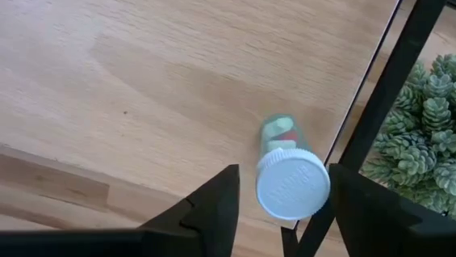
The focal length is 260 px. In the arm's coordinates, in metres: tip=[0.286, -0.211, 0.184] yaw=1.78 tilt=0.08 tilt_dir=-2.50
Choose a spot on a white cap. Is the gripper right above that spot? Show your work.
White cap: pixel (292, 183)
Where the gripper would land: (289, 173)
Offset right in the image ≈ 0.001 m
Offset up in the image ≈ 0.004 m
Image right, in the arm's axes = (cos(yaw), sin(yaw)) = (cos(1.78), sin(1.78)) = (-0.208, 0.978)
Image up, in the arm's axes = (-sin(yaw), cos(yaw)) = (-0.978, -0.208)
Move = offset right × image right + offset up × image up = 0.001 × (-0.208, 0.978) + 0.004 × (-0.978, -0.208) = (-0.004, 0.000) m
New position = tip + move = (0.286, -0.211) + (-0.004, 0.000) = (0.282, -0.211) m
Distance to move = √((-0.004)² + 0.000²) = 0.004 m
Lined up (within 0.02 m)? 0.004 < 0.02, so yes
